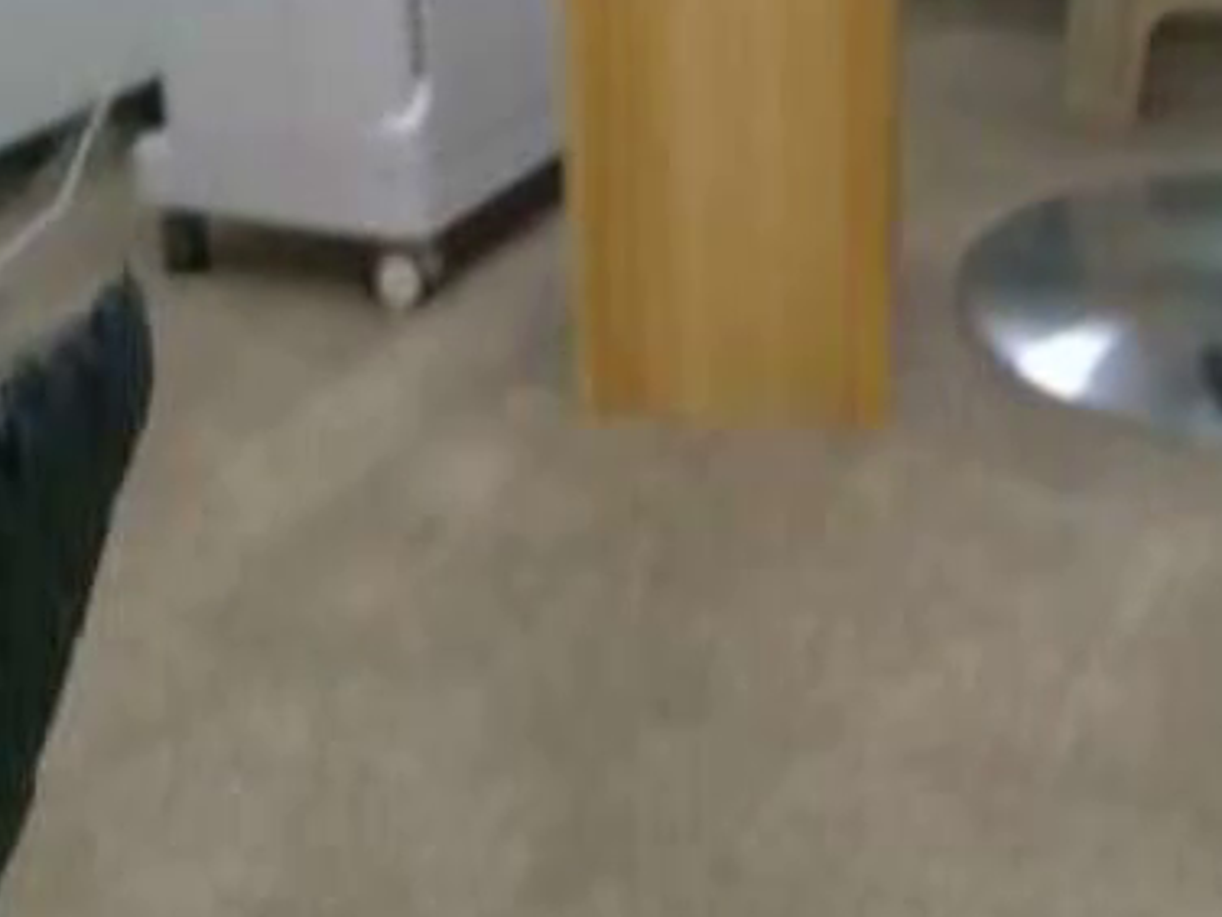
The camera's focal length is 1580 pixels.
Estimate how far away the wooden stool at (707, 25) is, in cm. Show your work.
Actual size ≈ 23.7 cm
Opposite edges: (564, 28), (899, 22)
Size in the image = √((899 − 564)² + (28 − 22)²) = 335 px
Distance from the camera = focal length × actual size ÷ size in the image = 1580 × 23.7 ÷ 335 = 111.8 cm
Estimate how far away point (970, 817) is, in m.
0.782
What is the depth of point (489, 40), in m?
1.439
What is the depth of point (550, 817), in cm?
80.0
